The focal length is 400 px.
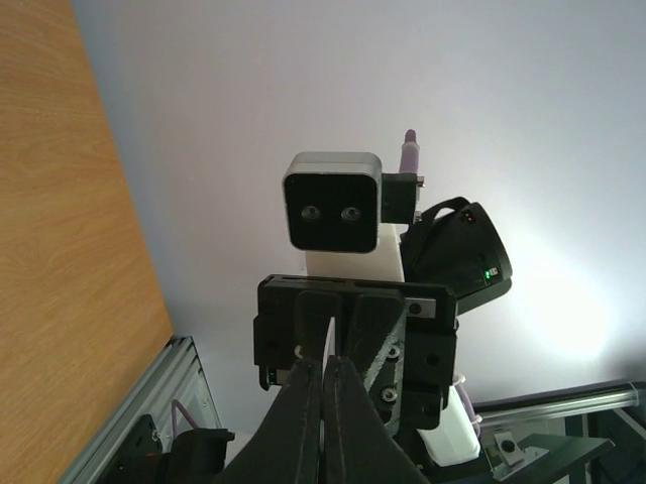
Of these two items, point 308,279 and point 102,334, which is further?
point 102,334

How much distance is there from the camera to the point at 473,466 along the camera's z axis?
43.8 cm

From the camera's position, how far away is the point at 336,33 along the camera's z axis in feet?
2.061

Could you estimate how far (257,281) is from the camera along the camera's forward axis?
0.745 metres

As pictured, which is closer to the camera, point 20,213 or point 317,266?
point 317,266

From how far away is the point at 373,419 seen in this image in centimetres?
6.4

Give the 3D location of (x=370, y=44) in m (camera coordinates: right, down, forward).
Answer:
(0.082, -0.311, 0.629)

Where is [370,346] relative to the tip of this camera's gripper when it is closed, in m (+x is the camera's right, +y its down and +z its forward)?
(0.019, 0.008, 0.059)

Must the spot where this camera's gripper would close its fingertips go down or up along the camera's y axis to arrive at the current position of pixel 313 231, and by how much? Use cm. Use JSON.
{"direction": "up", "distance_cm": 3.7}

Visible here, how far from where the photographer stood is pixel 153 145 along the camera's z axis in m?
0.676

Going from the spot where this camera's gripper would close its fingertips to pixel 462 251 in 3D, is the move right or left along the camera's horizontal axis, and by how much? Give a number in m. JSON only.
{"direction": "right", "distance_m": 0.091}

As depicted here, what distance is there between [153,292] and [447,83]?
1.983 feet

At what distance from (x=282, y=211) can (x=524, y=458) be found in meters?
0.653

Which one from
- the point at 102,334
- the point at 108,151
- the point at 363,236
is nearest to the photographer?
the point at 363,236

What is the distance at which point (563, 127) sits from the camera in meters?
0.645

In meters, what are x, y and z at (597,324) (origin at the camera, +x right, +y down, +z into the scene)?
(0.518, 0.159, 0.731)

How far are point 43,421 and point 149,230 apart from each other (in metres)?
0.370

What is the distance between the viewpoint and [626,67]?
2.028 feet

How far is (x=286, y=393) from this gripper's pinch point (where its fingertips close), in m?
0.024

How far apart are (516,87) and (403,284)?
1.893 feet

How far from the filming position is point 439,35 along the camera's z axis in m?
0.620

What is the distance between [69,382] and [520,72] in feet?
2.518

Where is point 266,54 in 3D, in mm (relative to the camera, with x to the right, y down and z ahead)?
(-86, -300, 639)

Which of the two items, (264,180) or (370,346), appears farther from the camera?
(264,180)

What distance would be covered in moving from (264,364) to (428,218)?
14.3 cm

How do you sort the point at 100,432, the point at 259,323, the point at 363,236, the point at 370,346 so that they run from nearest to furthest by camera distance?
1. the point at 370,346
2. the point at 363,236
3. the point at 259,323
4. the point at 100,432

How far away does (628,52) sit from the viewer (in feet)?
2.012
